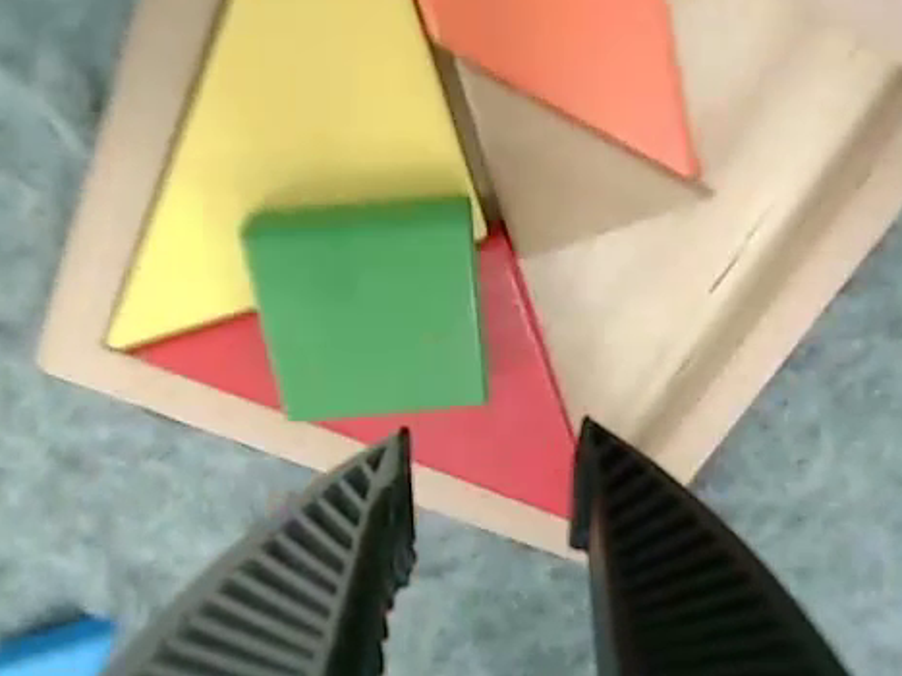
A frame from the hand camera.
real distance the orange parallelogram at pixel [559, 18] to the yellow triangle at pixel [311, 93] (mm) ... 34
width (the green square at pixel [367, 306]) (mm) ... 33
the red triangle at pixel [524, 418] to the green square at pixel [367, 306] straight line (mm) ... 39
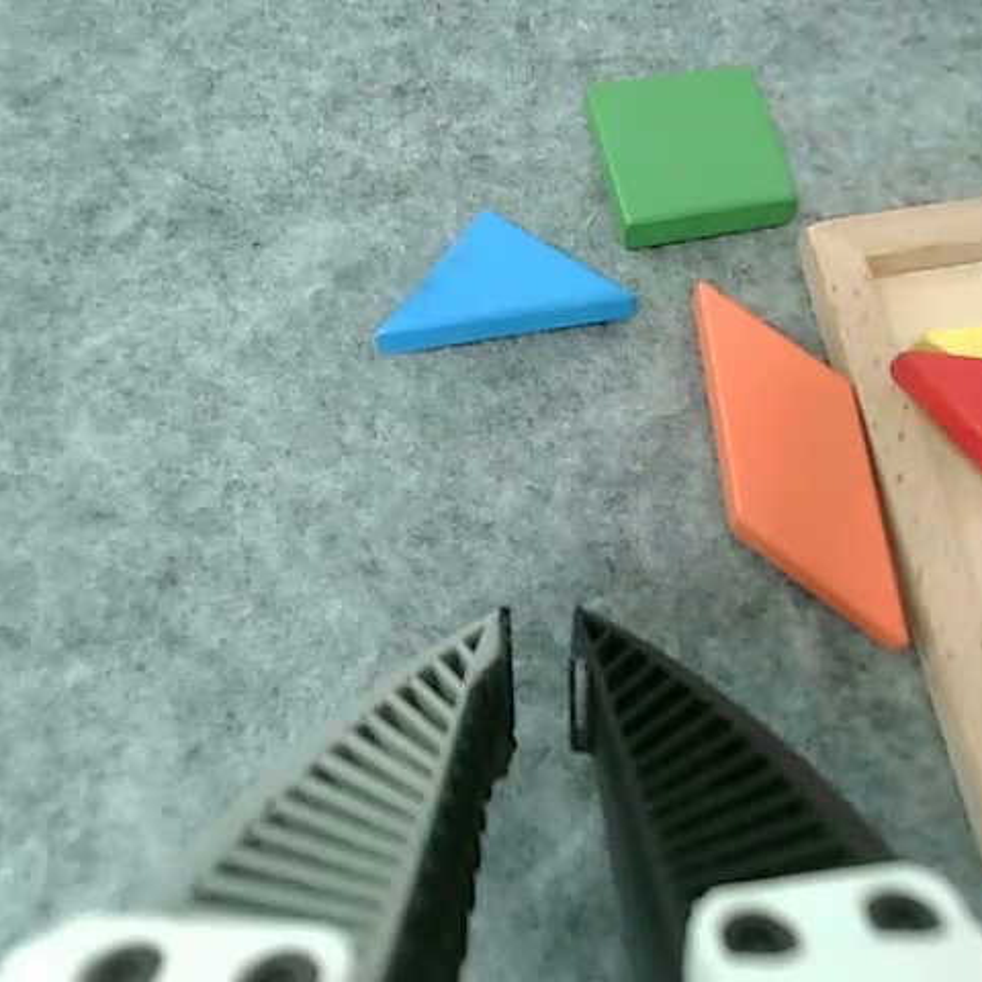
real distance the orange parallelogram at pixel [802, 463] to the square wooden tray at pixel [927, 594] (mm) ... 28
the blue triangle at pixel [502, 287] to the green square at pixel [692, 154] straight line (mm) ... 45
